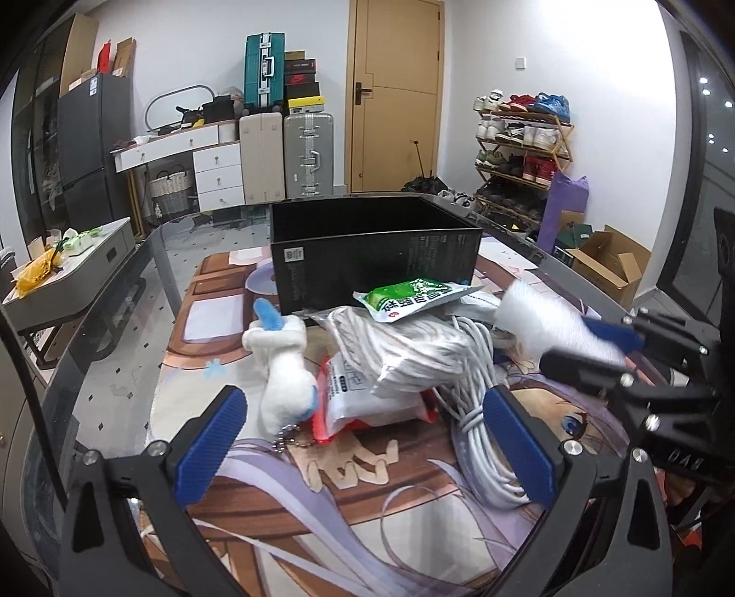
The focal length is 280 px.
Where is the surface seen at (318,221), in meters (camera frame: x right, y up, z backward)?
(-0.051, 0.090, -0.292)

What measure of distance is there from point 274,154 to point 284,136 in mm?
146

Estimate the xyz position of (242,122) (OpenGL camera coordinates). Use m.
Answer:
(-0.815, 1.214, -1.456)

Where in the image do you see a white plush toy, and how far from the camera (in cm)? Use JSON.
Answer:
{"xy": [285, 381], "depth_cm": 14.3}

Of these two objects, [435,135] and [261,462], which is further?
[435,135]

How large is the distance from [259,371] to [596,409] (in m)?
0.25

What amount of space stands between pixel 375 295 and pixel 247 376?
0.10 m

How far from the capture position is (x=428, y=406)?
0.473 ft

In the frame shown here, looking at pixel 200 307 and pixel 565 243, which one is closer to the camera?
pixel 200 307

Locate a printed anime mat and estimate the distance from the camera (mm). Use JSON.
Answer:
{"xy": [349, 505], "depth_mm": 112}

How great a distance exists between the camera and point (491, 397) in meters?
0.10

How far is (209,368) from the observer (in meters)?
0.18

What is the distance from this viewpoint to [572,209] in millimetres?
1166

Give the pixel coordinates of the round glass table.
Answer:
(115, 331)

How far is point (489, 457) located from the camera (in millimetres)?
123

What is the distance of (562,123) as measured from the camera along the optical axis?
3.489 feet

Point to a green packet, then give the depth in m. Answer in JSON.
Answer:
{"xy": [409, 299], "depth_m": 0.183}

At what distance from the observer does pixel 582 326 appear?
0.431 ft

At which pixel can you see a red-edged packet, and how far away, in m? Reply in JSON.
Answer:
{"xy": [363, 404], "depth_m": 0.138}

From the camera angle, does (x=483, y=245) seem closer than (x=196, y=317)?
No

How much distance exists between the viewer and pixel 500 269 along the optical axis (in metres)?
0.33

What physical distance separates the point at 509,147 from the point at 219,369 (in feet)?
6.95

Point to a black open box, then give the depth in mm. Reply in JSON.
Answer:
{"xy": [372, 248], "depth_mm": 205}
